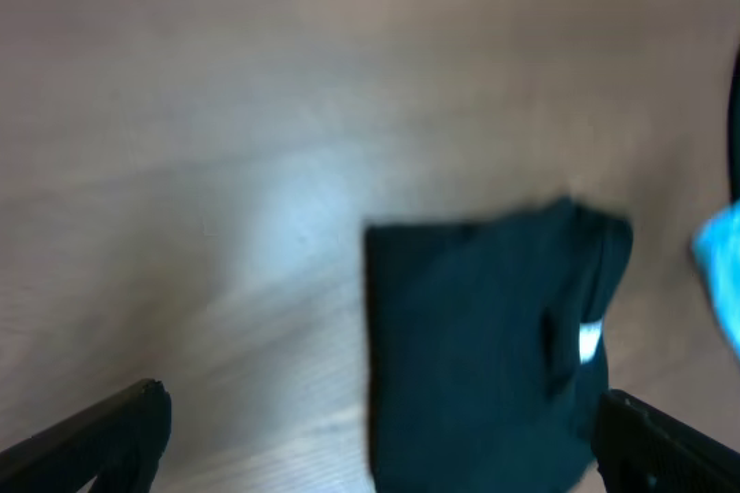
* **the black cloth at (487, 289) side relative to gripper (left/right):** right
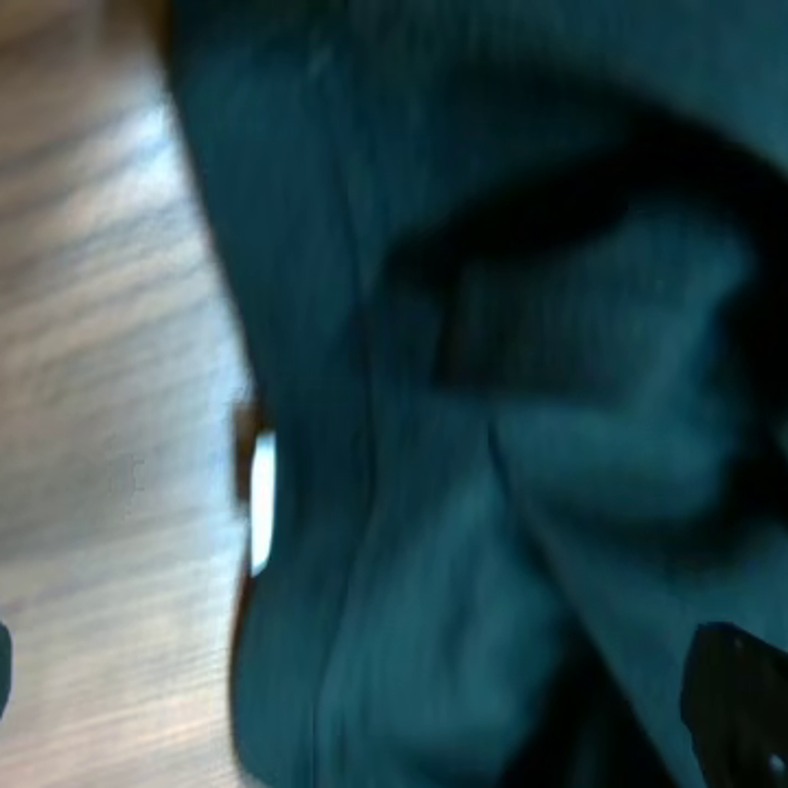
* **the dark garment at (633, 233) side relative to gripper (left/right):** right
